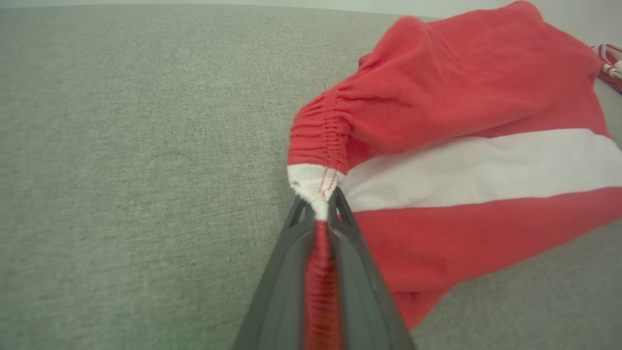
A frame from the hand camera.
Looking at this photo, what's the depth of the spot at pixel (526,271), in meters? I'd say 0.127 meters.
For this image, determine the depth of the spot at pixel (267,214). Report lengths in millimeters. About 115 millimeters from the camera.
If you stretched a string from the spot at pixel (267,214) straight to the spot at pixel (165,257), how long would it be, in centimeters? Straight line: 4.7 centimeters.
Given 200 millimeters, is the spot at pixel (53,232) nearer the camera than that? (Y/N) Y.
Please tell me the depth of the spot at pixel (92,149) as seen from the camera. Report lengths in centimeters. Close to 11.8 centimeters.
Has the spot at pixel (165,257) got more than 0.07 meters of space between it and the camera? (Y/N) Y.
